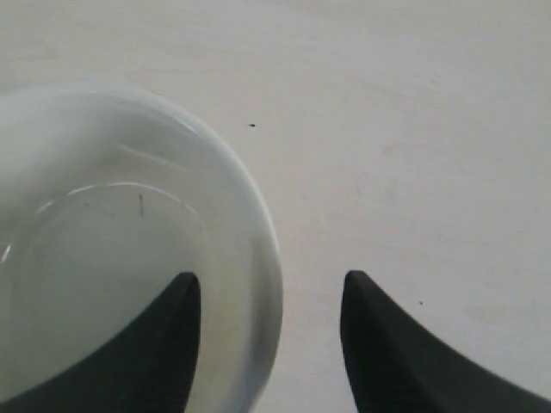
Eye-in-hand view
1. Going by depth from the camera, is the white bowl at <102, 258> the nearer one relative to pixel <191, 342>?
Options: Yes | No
No
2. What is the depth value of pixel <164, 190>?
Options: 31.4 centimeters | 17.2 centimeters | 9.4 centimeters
17.2 centimeters
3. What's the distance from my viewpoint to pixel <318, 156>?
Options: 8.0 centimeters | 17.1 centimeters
17.1 centimeters
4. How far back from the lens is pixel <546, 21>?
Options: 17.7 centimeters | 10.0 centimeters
17.7 centimeters
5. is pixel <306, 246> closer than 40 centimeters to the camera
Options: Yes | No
Yes
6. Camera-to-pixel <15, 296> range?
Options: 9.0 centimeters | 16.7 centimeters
16.7 centimeters
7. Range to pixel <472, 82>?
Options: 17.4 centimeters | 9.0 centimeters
17.4 centimeters
